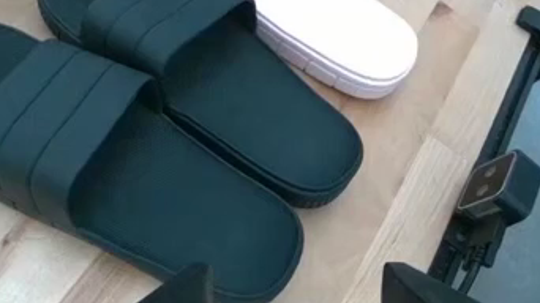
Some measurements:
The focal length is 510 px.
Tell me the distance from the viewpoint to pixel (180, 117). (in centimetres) 31.2cm
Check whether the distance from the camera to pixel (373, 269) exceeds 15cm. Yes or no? yes
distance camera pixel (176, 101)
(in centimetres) 31.4cm
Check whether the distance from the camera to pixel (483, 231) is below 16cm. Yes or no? no
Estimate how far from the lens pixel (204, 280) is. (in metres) 0.094m
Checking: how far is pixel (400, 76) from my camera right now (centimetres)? 37.8cm
